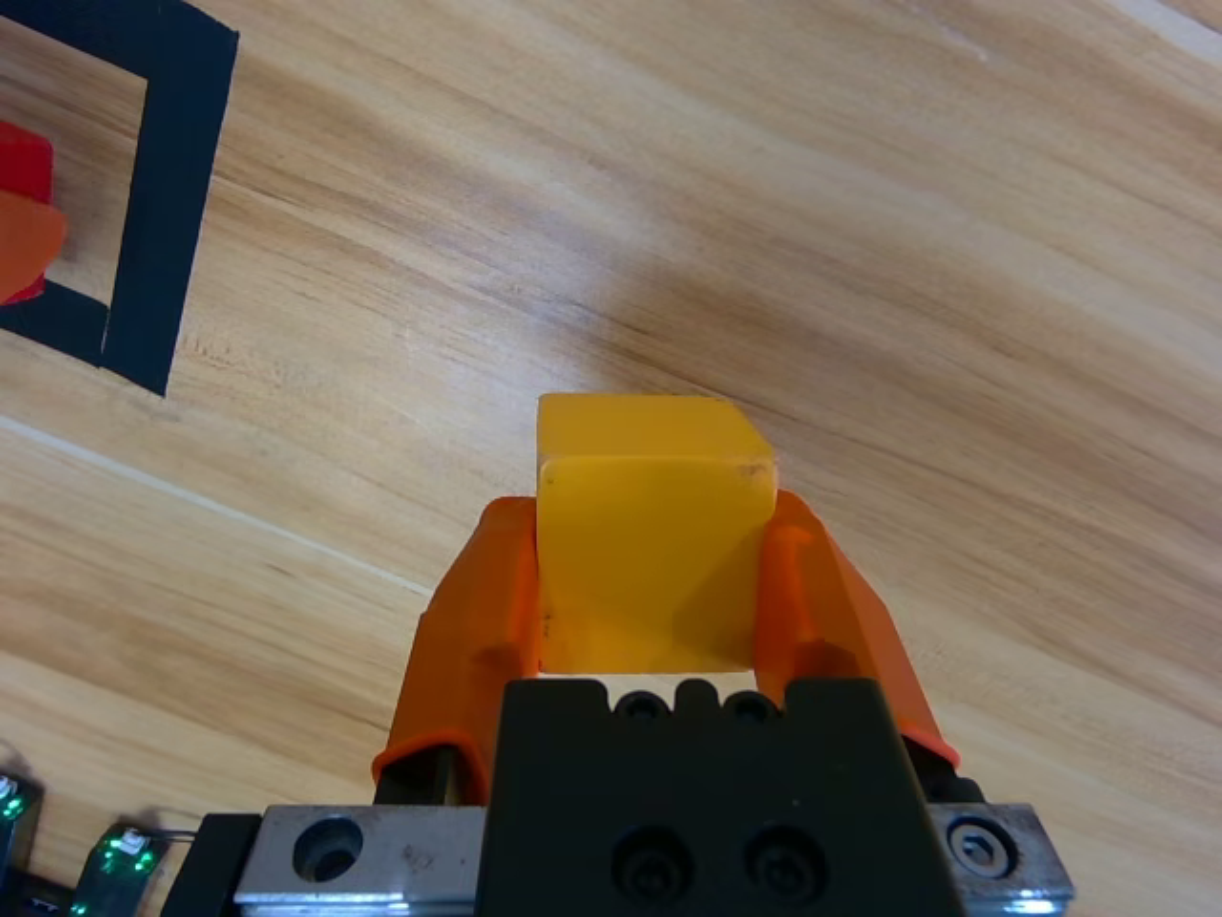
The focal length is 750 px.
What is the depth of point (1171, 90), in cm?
17.3
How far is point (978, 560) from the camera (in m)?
0.223
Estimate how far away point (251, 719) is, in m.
0.266
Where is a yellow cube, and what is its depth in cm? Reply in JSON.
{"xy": [655, 482], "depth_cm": 12.2}
